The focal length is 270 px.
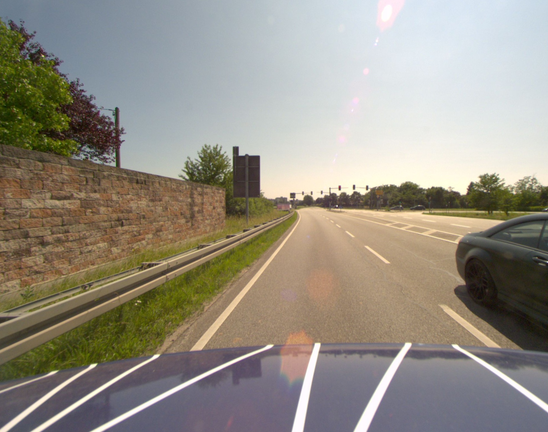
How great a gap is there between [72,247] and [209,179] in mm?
21417

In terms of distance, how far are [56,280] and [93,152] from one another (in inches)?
207

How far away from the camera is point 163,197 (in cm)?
890

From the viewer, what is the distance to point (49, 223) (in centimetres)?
532

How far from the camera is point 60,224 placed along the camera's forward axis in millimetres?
5527

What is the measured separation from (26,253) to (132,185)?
2835 mm

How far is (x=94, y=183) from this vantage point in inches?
246

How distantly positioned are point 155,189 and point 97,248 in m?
2.57

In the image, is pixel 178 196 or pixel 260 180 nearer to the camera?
pixel 178 196

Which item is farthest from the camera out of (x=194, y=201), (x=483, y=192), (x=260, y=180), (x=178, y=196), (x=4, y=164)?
(x=483, y=192)

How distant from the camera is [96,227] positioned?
6.31m

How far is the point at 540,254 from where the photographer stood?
11.2ft

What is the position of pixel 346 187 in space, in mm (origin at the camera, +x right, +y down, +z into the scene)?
(20962, -8086, 72519)

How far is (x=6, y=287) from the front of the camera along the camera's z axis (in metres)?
4.70

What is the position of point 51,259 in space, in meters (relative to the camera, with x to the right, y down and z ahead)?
(-3.73, 0.75, 5.37)

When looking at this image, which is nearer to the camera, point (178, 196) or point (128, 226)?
point (128, 226)

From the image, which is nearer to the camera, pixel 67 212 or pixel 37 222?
pixel 37 222

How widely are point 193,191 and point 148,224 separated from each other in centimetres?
318

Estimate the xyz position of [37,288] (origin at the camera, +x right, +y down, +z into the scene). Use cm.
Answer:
(-378, 118, 517)

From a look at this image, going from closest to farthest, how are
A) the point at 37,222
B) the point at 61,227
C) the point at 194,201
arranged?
the point at 37,222, the point at 61,227, the point at 194,201

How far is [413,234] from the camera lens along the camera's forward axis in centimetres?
1343

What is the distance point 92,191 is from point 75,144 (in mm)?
3333

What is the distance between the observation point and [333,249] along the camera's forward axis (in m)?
9.97
